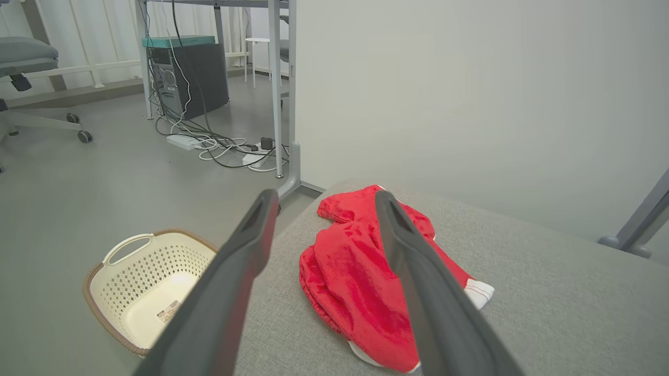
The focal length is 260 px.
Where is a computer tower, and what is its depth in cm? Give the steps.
Position in the image: (203, 68)
Edges: (184, 45), (195, 116)
Size in the image = √((195 − 184)² + (116 − 45)²) = 72 px
Physical size ≈ 43.0 cm
Distance from the camera = focal length × physical size ÷ size in the image = 260 × 43.0 ÷ 72 = 155.3 cm
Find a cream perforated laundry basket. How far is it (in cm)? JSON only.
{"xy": [138, 286], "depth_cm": 62.6}
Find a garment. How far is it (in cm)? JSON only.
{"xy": [352, 286], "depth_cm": 25.9}
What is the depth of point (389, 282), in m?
0.259
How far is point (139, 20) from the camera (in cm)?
125.3
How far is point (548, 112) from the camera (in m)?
0.573
